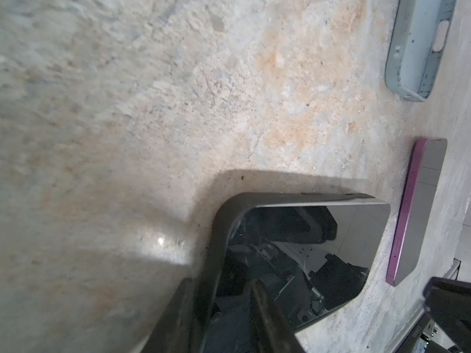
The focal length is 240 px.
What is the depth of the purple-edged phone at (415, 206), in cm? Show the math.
Physical size ≈ 14.8 cm
Edges: (396, 285), (432, 138)
Size in the image = sqrt((432 - 396)^2 + (285 - 138)^2) = 151 px
Distance = focal length * physical size / size in the image = 240 * 14.8 / 151 = 23.5 cm
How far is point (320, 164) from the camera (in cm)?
13.9
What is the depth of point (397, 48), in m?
0.160
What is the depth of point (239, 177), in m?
0.103
